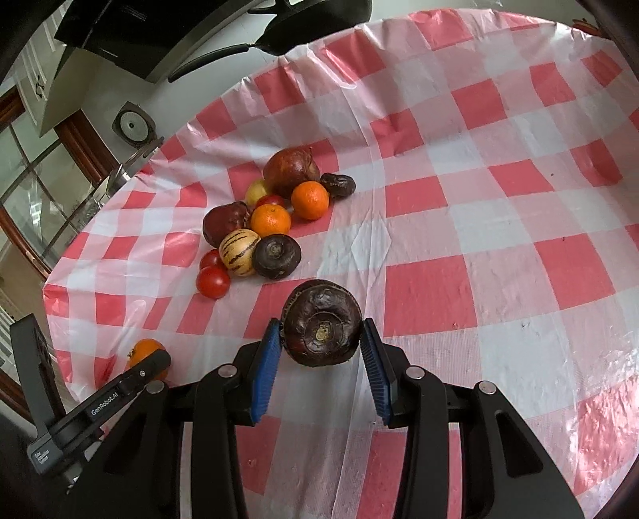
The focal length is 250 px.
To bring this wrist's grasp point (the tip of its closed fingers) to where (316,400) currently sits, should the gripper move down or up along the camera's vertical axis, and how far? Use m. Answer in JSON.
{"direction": "down", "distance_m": 0.042}

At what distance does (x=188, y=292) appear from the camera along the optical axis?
0.917 ft

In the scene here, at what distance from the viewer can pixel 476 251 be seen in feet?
0.473

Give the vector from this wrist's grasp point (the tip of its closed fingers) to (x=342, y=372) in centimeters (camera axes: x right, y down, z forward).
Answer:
(1.1, 2.6, 0.5)

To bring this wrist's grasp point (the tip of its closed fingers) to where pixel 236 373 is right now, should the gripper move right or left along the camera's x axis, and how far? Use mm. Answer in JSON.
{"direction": "left", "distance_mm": 29}

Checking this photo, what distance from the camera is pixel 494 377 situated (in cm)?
9.1

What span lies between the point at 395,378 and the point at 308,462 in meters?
0.082

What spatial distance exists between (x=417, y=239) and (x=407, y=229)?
0.015 meters

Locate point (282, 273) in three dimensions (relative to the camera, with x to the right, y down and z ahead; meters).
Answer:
(-0.032, 0.007, 0.203)

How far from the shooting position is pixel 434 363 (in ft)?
0.371

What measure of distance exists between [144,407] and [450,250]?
0.185m

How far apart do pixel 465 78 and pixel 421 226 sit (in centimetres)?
19.0

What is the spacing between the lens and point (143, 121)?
2.566 ft

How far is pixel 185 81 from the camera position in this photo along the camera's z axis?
67.5cm

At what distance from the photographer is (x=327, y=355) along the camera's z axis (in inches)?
4.41

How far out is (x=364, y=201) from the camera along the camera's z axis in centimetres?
23.8

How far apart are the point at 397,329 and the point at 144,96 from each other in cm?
130.7

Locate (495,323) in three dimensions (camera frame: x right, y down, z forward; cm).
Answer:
(9.7, 3.2, 10.9)

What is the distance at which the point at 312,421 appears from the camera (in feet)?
0.392

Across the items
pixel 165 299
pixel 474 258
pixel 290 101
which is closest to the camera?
pixel 474 258

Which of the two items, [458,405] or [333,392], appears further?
[333,392]

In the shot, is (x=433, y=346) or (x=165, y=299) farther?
(x=165, y=299)

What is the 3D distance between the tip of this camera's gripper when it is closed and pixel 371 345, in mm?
40

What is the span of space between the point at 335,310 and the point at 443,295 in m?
0.073

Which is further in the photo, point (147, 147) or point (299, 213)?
point (147, 147)

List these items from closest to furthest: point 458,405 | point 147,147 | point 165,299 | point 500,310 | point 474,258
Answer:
point 458,405 → point 500,310 → point 474,258 → point 165,299 → point 147,147

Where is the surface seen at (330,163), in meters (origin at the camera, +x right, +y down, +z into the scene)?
(0.012, -0.134, 0.303)
